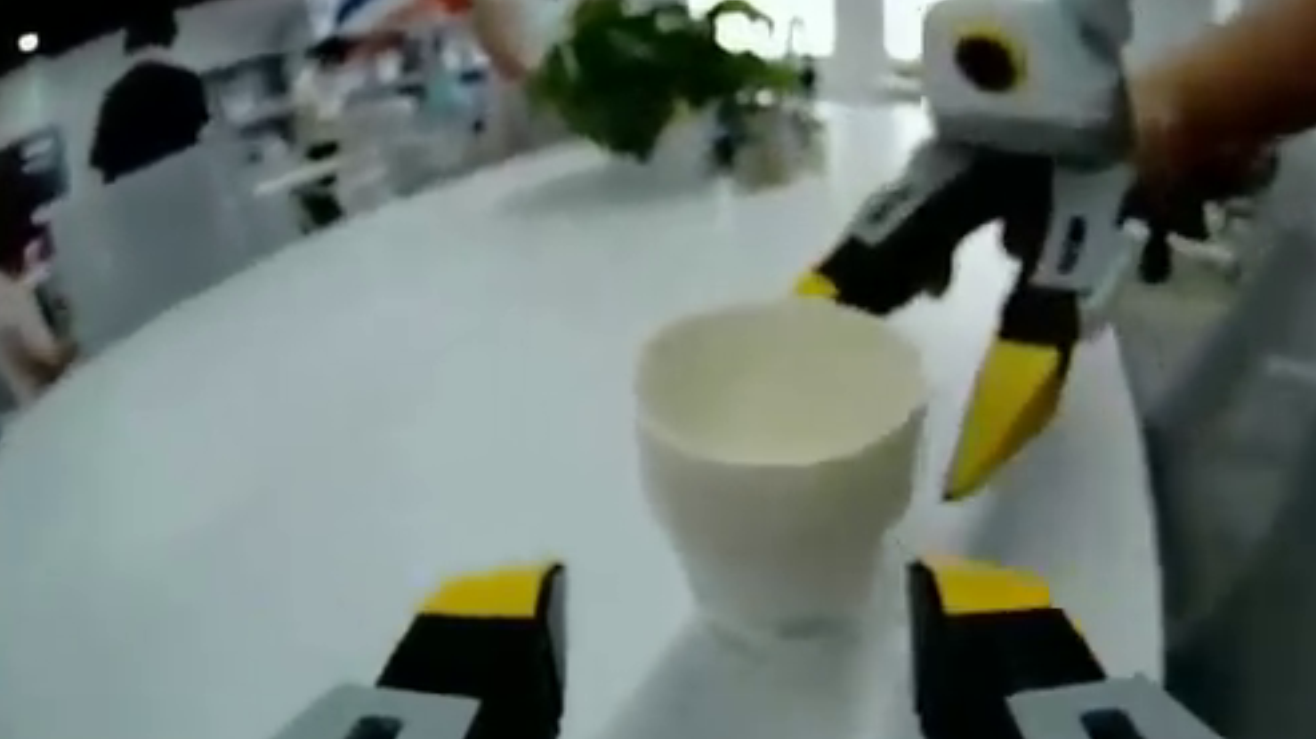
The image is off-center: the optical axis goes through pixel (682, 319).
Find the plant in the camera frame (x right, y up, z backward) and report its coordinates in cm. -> (-11.7, 32.5, -66.1)
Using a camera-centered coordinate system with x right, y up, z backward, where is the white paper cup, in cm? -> (1.3, -1.9, -13.4)
